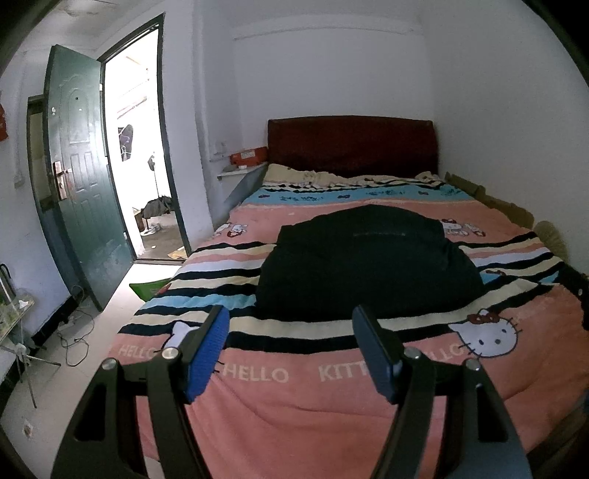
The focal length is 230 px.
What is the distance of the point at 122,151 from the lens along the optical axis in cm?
215.6

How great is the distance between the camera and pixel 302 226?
0.579m

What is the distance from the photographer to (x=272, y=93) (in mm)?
1630

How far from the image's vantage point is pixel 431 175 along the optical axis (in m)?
1.539

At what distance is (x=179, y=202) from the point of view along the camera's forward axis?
4.714ft

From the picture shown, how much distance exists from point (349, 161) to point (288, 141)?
52.4cm

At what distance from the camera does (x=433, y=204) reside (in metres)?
1.091

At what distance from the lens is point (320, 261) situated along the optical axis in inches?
17.97

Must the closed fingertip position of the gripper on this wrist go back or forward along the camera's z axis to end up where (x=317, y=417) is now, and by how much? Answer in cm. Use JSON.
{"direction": "forward", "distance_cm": 11.2}

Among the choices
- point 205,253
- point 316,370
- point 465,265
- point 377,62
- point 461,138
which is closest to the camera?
point 316,370

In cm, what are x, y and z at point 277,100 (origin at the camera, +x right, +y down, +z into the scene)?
(-12.2, -128.0, 165.2)

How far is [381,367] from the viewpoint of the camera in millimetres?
74

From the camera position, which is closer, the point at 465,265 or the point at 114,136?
the point at 465,265

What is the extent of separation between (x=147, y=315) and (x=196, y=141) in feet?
3.869

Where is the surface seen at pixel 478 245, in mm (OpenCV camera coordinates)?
(716, -11, 645)

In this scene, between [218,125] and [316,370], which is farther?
[218,125]

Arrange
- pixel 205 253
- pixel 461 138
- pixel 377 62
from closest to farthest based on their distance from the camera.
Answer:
pixel 205 253, pixel 461 138, pixel 377 62

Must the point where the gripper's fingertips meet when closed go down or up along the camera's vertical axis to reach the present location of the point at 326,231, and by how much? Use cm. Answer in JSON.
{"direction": "up", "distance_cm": 7.3}

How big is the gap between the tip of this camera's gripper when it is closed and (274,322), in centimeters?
30.2

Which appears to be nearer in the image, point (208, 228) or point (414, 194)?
point (414, 194)

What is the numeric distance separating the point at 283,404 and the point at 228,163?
171.2 cm

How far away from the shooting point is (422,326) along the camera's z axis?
0.356 metres

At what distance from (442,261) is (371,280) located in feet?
0.586

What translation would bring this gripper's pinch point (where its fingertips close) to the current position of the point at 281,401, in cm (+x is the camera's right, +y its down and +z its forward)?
(-1.3, 18.1, 13.5)

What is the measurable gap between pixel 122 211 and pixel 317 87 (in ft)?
6.767

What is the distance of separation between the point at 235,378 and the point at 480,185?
161.2 cm

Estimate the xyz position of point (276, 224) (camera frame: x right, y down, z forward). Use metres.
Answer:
(-0.062, -0.097, 0.937)
